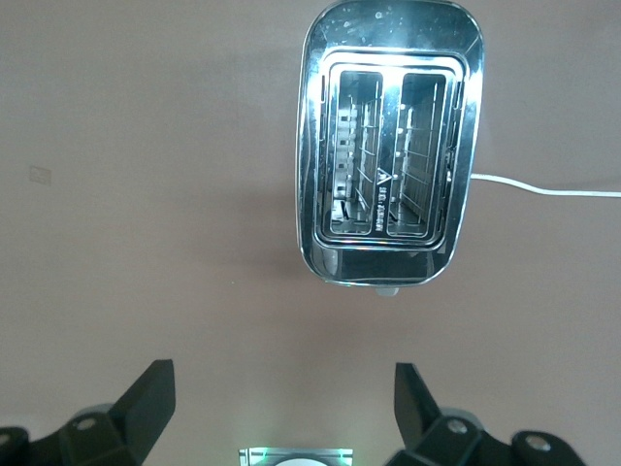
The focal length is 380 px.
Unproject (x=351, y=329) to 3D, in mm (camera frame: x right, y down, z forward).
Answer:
(59, 146, 577)

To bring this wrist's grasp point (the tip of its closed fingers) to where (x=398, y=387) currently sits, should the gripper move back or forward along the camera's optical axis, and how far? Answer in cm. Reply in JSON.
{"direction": "back", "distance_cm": 1.9}

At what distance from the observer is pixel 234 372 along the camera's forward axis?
1.968 ft

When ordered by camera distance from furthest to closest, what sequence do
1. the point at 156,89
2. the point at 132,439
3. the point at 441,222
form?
the point at 156,89 → the point at 441,222 → the point at 132,439

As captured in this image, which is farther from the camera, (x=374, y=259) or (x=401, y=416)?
(x=374, y=259)

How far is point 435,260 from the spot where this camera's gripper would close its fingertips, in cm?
23.0

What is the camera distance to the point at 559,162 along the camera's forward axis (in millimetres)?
504

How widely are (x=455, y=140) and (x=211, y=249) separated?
14.30 inches

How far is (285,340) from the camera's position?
58.3 centimetres

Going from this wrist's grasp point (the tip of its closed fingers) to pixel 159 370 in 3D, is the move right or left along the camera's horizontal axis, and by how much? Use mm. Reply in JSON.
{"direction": "left", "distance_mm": 46}

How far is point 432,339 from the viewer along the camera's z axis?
580 mm

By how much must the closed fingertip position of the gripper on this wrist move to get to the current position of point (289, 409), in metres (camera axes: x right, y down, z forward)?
(-0.028, 0.229, 0.455)

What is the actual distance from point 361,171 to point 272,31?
213 millimetres

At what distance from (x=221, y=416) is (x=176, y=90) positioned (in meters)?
0.512

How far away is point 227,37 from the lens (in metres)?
0.465

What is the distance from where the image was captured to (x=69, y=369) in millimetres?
602

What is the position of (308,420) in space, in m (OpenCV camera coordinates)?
(-0.008, 0.312, 0.625)

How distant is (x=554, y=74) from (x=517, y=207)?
0.571ft

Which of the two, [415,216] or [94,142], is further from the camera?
[94,142]

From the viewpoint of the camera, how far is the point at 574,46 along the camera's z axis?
464 millimetres

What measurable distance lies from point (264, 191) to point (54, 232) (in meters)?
0.311

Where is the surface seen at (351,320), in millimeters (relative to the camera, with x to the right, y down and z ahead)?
(59, 131, 572)

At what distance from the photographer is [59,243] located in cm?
54.1

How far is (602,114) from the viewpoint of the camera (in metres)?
0.486

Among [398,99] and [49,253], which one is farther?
[49,253]

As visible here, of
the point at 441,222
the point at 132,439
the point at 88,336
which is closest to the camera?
the point at 132,439

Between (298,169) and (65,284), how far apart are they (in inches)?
17.47
